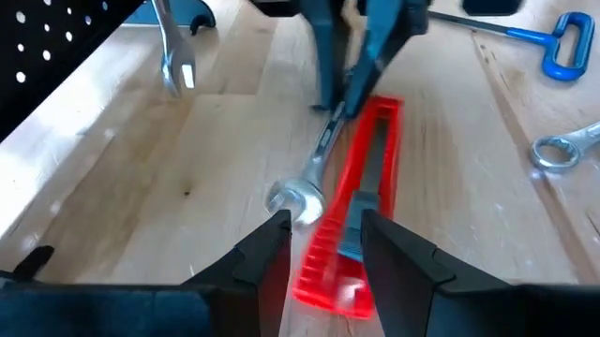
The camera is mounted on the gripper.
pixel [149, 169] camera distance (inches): 7.1
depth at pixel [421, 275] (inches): 2.5
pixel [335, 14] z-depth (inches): 7.6
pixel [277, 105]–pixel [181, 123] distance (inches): 2.7
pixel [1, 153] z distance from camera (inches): 7.7
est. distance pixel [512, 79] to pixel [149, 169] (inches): 10.2
